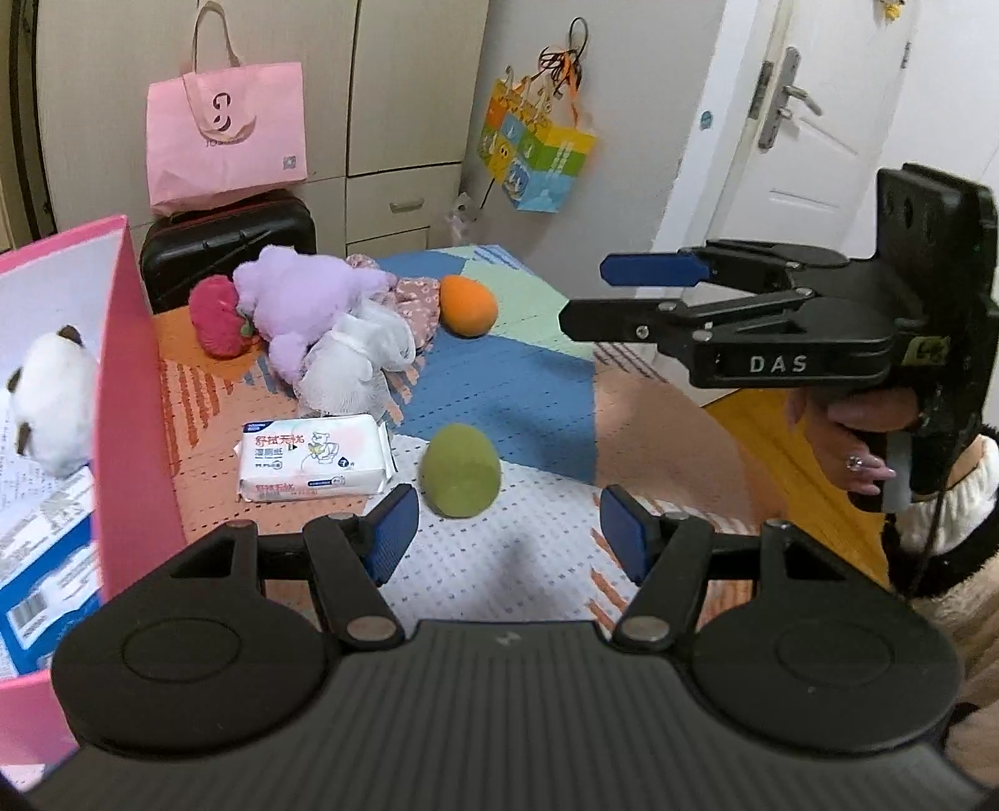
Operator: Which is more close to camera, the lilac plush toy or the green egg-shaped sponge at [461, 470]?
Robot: The green egg-shaped sponge.
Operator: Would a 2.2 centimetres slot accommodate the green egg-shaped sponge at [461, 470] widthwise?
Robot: No.
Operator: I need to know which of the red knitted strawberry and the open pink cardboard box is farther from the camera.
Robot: The red knitted strawberry.
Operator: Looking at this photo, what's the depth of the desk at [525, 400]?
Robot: Approximately 32.2 centimetres.
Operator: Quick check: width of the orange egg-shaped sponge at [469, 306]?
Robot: Approximately 4.5 centimetres.
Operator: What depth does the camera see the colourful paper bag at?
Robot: Approximately 81.1 centimetres.
